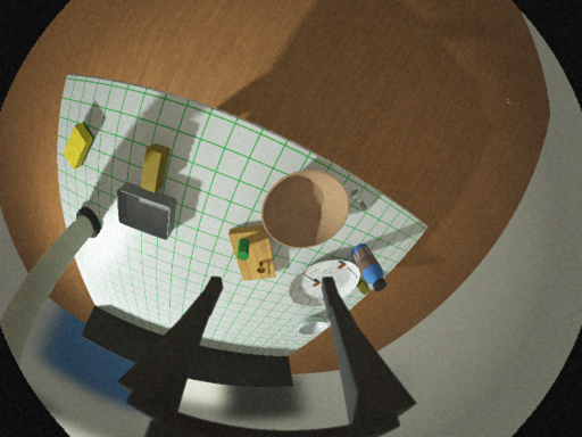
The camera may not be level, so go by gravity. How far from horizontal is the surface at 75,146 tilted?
1°

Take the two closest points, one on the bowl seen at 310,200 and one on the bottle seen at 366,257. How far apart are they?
122 mm

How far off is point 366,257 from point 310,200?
195 mm

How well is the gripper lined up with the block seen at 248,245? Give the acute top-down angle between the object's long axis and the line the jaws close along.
87°

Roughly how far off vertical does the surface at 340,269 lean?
89°

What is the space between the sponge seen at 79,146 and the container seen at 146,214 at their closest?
129 mm

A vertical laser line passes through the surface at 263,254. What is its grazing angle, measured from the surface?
90°

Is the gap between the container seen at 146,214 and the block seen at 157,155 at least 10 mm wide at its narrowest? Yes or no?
yes

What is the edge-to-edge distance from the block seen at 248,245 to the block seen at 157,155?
165 mm

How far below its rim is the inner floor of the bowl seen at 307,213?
48 mm

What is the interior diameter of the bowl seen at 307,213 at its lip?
151 mm

